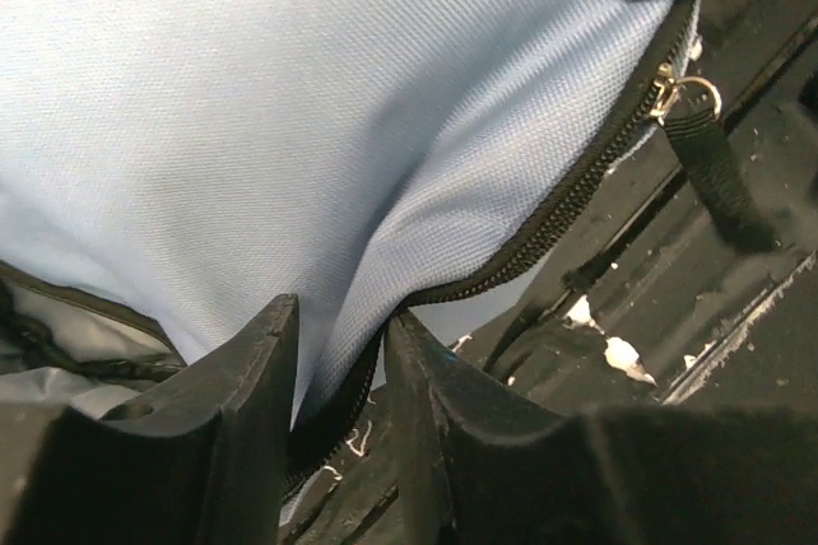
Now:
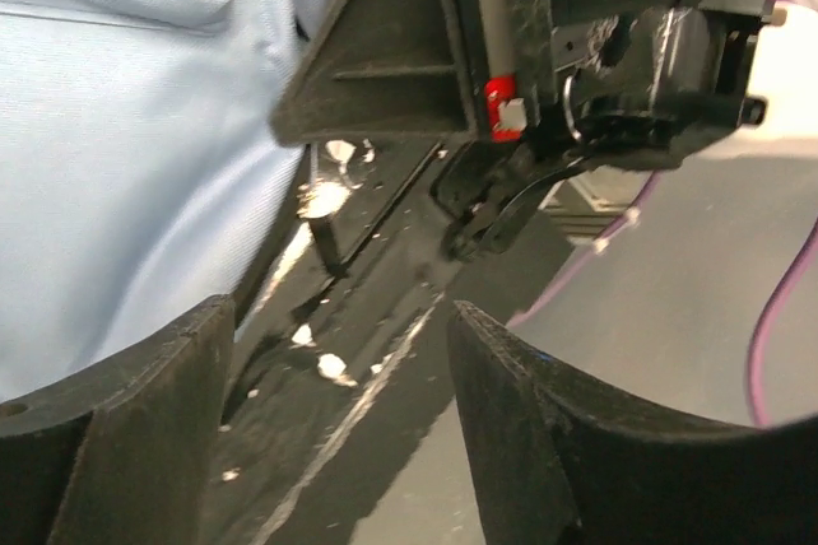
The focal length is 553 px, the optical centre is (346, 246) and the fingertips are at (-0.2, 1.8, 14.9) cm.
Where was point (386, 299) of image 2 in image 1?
[711, 265]
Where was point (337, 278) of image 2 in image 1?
[633, 233]
